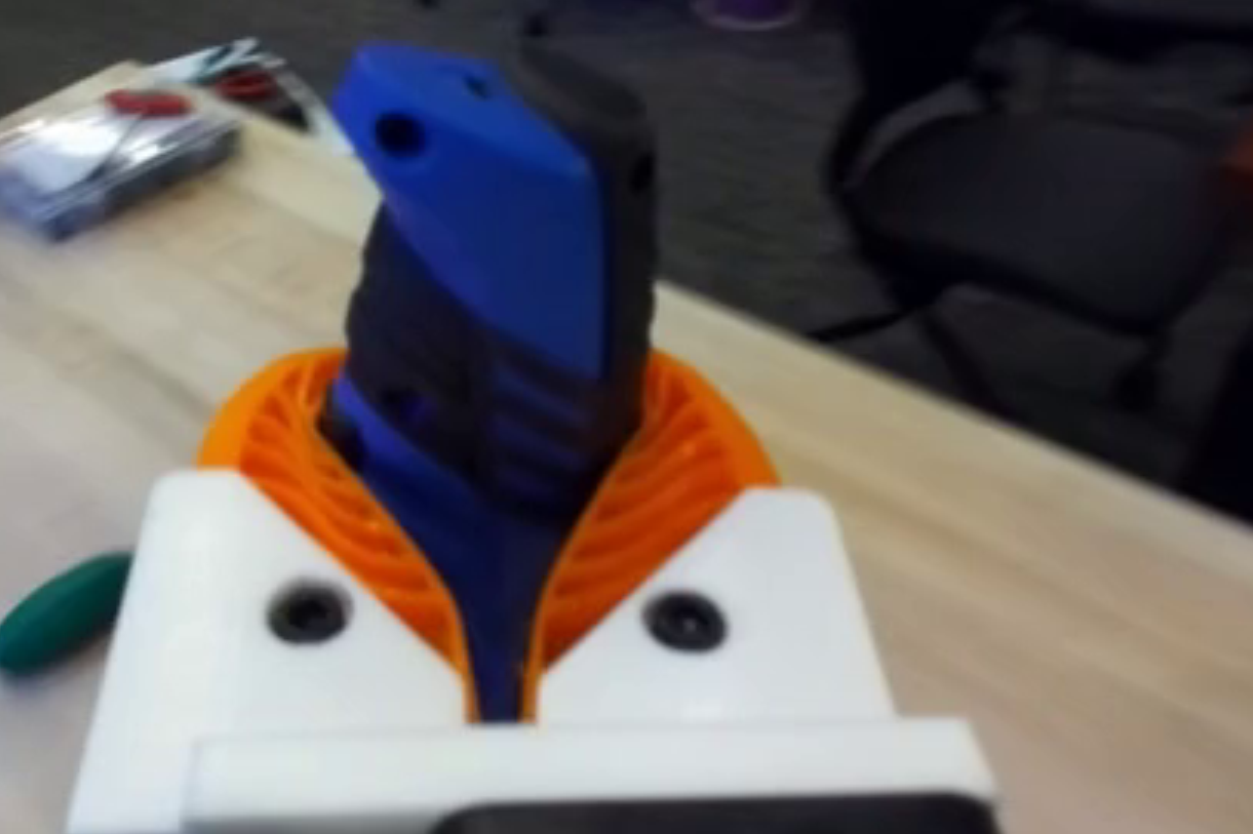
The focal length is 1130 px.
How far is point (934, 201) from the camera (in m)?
1.489
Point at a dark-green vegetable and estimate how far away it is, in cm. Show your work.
Position in the image: (56, 617)
Endpoints: (44, 585), (85, 647)
Size in pixels = √((85 - 44)² + (647 - 585)²) = 74 px
Physical size ≈ 3.8 cm
Distance = focal length × physical size / size in pixels = 1130 × 3.8 / 74 = 58.0 cm
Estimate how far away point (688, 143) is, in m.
2.552
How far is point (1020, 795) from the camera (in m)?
0.493
